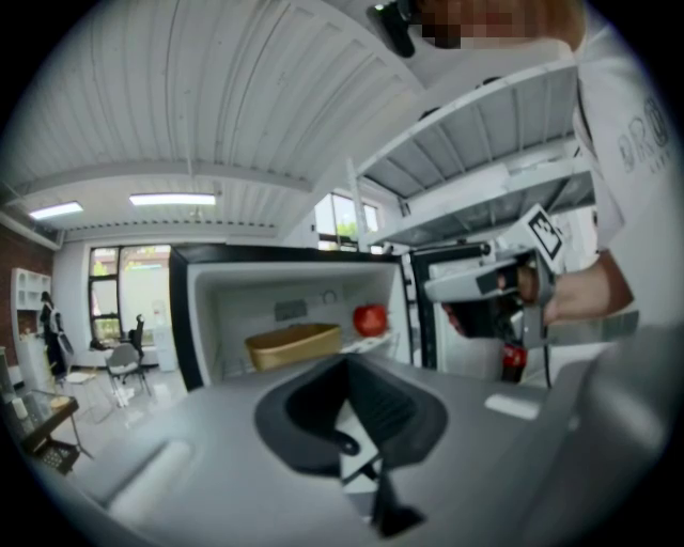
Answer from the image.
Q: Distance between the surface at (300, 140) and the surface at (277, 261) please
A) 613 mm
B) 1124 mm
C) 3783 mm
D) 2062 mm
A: D
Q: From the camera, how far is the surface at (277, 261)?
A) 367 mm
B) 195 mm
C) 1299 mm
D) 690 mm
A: B
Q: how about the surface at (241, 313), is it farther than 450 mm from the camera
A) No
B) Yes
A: A
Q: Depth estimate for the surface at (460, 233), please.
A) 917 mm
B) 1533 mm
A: A
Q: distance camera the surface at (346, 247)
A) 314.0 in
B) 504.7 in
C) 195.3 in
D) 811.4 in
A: C
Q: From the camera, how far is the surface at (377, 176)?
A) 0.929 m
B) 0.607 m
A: A
